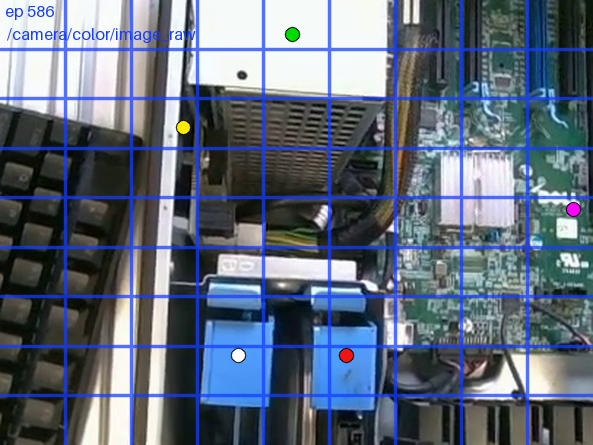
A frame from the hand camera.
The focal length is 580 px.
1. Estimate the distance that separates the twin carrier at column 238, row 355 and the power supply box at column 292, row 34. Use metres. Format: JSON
{"value_m": 0.104}
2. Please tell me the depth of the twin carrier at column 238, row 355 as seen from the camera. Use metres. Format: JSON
{"value_m": 0.178}
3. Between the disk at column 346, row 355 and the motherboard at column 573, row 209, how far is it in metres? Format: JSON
{"value_m": 0.231}
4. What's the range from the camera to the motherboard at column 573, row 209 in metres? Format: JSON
{"value_m": 0.347}
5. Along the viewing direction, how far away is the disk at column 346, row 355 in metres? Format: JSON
{"value_m": 0.181}
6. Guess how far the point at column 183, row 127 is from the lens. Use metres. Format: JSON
{"value_m": 0.195}
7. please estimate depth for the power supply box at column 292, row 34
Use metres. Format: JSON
{"value_m": 0.189}
